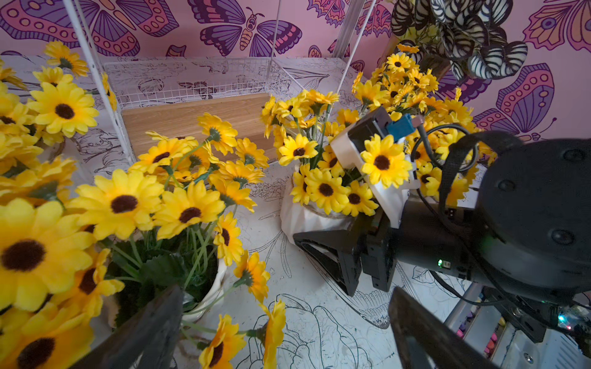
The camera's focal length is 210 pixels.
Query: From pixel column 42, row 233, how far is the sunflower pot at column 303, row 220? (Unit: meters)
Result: 0.177
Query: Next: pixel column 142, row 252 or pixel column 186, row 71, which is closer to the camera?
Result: pixel column 142, row 252
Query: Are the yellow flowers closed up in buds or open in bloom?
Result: The yellow flowers are open in full bloom.
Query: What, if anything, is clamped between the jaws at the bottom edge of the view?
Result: Nothing that I can see
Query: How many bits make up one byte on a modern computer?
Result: Eight bits
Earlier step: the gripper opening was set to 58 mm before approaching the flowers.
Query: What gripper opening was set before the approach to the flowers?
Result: 58 mm
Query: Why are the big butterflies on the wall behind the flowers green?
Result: They aren't green; they're mostly purple.
